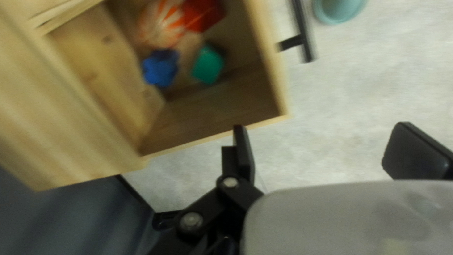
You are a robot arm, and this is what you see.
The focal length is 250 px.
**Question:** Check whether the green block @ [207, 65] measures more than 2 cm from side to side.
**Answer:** Yes.

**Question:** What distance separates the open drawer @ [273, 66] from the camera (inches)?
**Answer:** About 8.0 in.

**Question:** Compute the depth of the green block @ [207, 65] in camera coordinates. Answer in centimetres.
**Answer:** About 32.5 cm.

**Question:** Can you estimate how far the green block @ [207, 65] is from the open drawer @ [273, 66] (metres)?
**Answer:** About 0.141 m.

